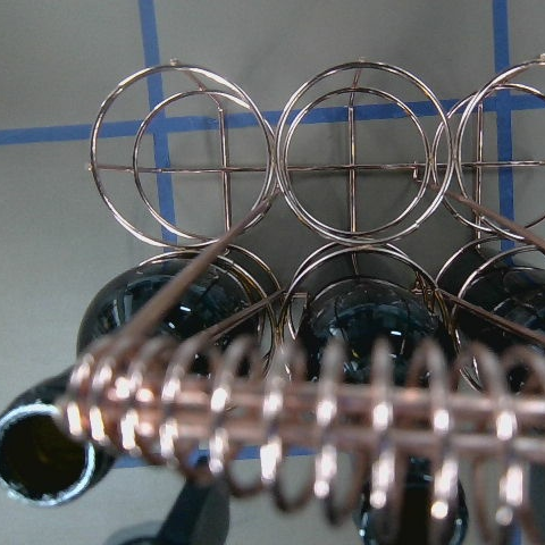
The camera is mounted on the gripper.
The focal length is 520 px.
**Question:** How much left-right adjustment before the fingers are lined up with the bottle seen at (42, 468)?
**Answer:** 3.1 in to the left

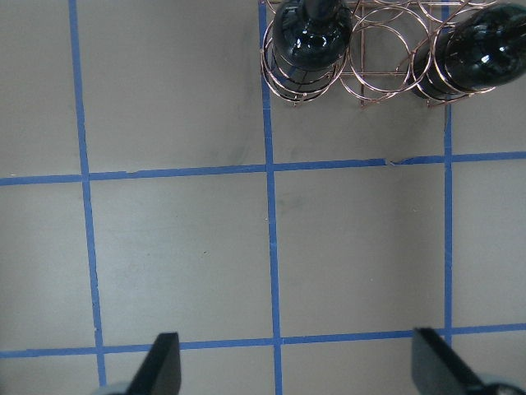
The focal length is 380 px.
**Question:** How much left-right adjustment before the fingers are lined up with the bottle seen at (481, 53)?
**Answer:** 7.1 in to the right

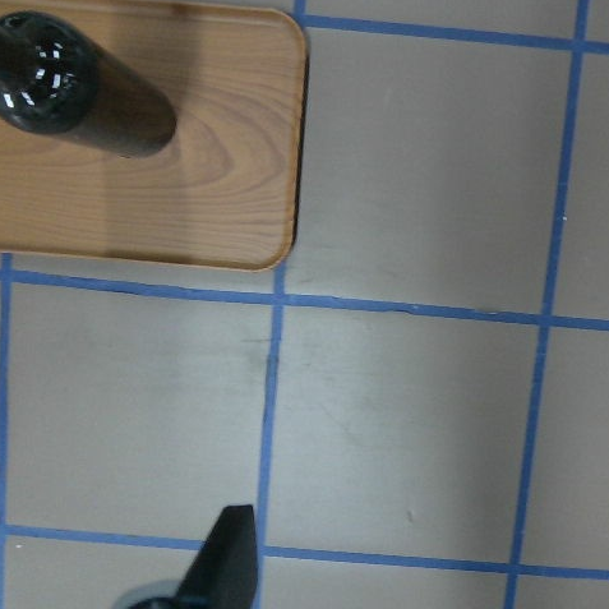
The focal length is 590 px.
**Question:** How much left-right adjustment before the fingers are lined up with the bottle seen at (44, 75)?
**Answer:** 8.1 in to the left

